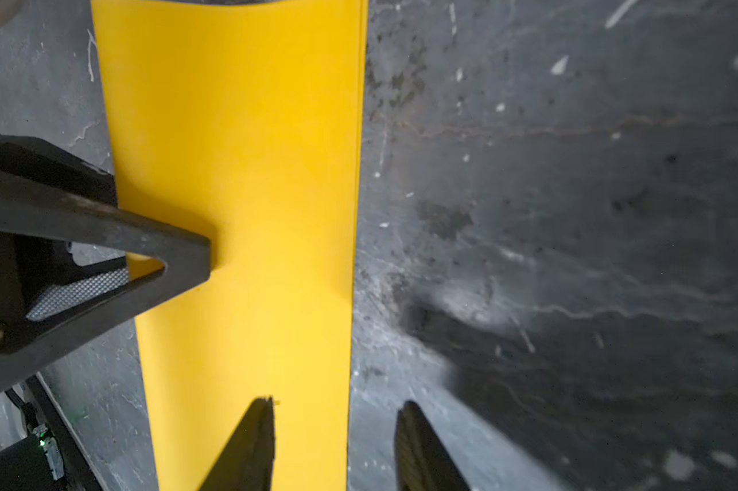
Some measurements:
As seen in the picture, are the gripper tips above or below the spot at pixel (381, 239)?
below
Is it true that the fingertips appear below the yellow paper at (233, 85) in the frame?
yes
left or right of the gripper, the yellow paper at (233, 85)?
left
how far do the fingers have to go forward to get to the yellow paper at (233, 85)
roughly 6.3 centimeters
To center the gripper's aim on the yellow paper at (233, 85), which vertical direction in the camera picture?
up
